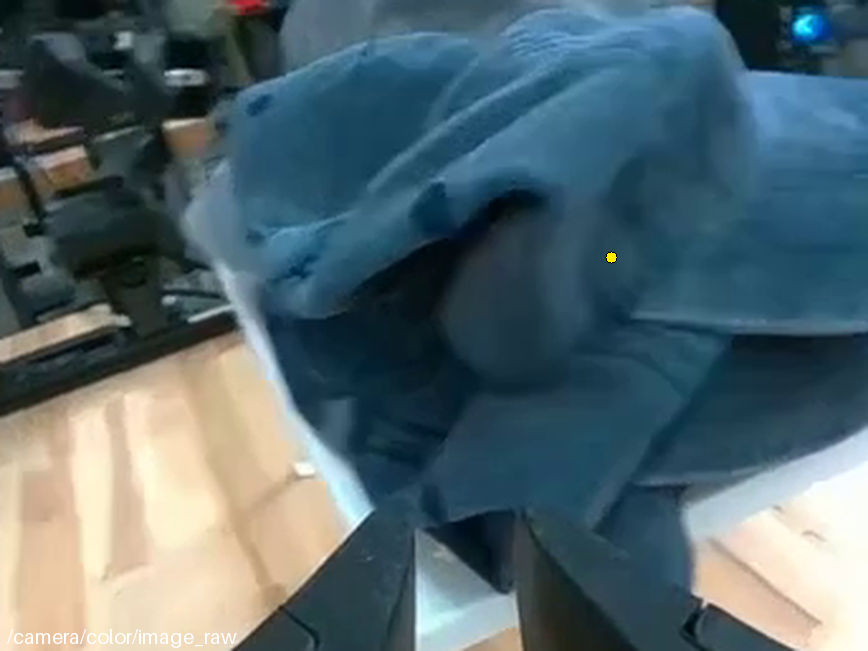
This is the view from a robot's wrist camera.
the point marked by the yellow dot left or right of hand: right
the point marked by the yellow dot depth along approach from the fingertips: 0.07 m
